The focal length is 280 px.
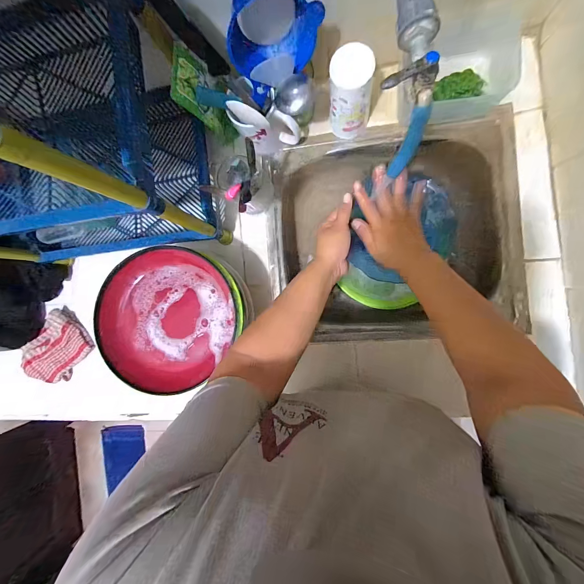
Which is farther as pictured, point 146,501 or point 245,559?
point 146,501

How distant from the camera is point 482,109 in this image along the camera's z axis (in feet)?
1.537

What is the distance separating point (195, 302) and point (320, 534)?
0.353 metres

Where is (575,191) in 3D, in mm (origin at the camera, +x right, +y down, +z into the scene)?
(432, -153, 432)

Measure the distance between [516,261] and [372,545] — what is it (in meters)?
0.496

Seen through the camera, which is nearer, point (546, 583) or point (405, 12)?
point (546, 583)

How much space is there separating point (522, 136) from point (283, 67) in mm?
411

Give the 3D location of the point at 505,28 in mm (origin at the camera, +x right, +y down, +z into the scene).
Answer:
(314, -386, 416)

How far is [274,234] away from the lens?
55.2cm

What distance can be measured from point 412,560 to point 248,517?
0.348ft

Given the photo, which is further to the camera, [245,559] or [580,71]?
[580,71]

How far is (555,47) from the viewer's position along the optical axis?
44.1 cm

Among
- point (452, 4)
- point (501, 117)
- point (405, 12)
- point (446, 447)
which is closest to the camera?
point (446, 447)

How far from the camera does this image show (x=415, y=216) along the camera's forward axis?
0.468 m

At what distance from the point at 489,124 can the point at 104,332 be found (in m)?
0.720

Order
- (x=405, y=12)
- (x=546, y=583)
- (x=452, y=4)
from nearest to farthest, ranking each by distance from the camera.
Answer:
(x=546, y=583) < (x=405, y=12) < (x=452, y=4)

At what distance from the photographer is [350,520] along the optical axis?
0.658 ft

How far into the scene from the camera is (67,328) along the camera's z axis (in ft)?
2.001

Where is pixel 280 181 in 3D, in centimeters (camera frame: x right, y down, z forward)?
(-2.3, -21.3, 54.9)

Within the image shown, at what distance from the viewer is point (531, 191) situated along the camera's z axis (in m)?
0.478

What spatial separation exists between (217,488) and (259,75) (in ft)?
1.626

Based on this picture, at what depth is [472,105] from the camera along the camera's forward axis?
0.464m

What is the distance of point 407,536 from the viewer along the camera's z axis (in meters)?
0.189
